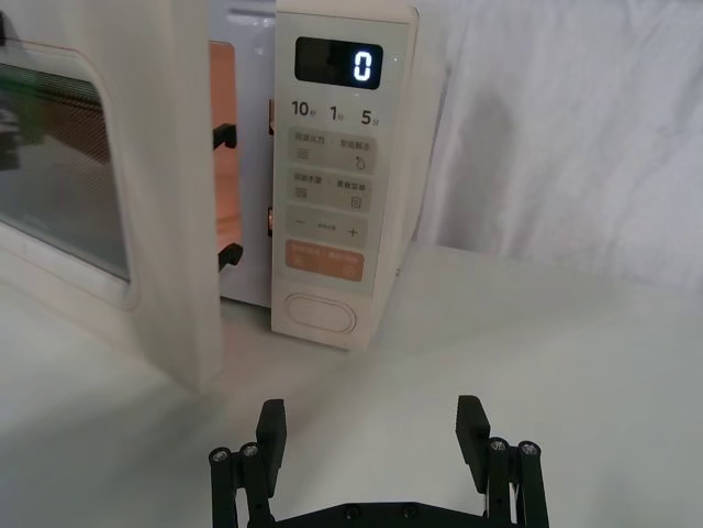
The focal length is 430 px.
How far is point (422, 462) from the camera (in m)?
0.278
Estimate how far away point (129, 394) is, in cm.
30.2
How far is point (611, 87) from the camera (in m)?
0.515
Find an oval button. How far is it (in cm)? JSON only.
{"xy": [316, 311], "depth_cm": 33.7}
